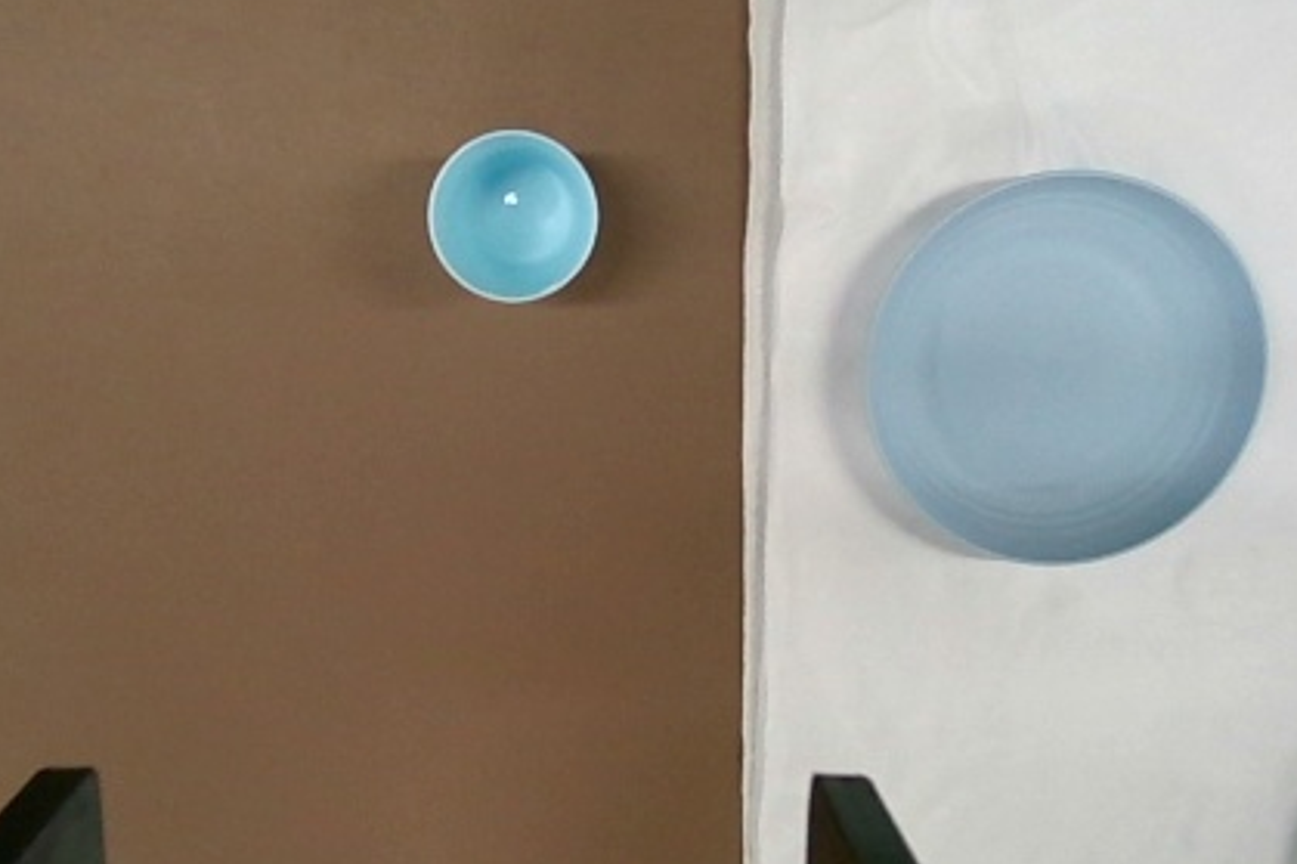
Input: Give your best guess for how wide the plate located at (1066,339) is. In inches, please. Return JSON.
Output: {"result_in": 7.9}
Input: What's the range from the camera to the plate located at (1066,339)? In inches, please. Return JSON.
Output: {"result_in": 23.9}
